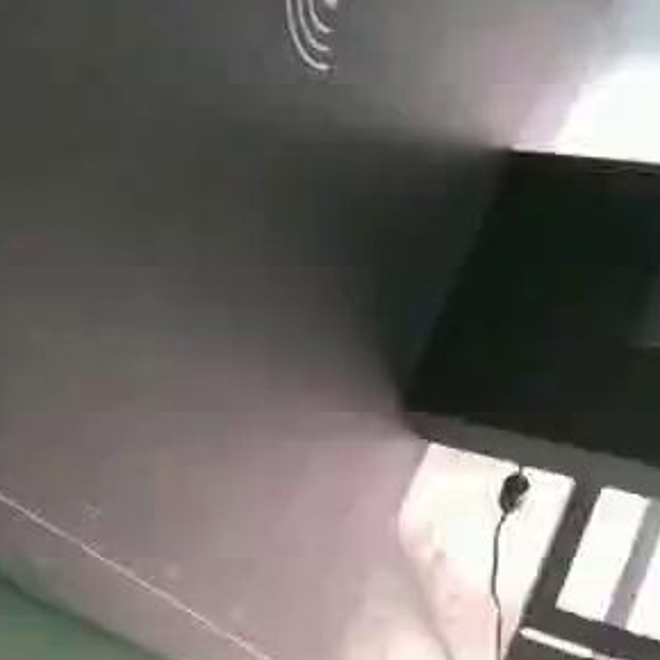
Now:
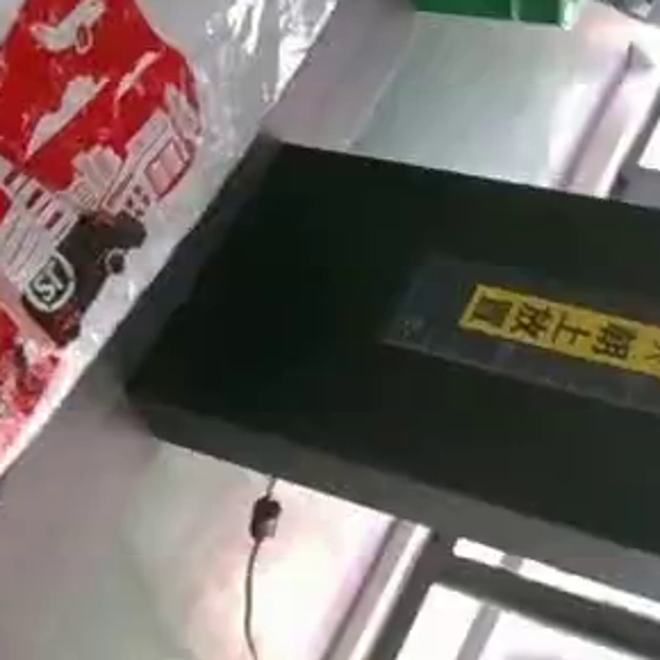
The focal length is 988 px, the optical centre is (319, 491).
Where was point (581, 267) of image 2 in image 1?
out of view
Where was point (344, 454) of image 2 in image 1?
[614, 451]
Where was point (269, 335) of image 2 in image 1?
[527, 343]
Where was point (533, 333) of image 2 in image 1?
out of view
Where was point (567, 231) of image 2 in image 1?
out of view
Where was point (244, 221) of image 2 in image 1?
[486, 232]
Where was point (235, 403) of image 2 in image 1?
[504, 410]
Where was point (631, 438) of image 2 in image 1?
out of view
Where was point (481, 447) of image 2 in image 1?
out of view
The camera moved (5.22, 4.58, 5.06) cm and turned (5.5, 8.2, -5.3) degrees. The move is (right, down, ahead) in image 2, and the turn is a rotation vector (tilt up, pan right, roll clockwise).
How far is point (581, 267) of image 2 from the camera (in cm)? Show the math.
Match in image 1: out of view, so can't triangulate
Depth by eye ≈ 37.4 cm
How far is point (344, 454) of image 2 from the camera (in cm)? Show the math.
Match in image 1: (614, 451)
Lens distortion: small
Corrected for the turn = (614, 451) rotated by (-5.5, -8.2, 5.3) degrees = (464, 566)
Parallax in x = 464 - 344 = 120 px
Pixels from centre = 464 - 319 = 145 px
Depth = (focal length * move right - pixels from centre * move ahead) / parallax = (988 * 5.22 - 145 * 5.06) / 120 = (5157.36 - 733.7) / 120 = 4423.66 / 120 = 36.9 cm
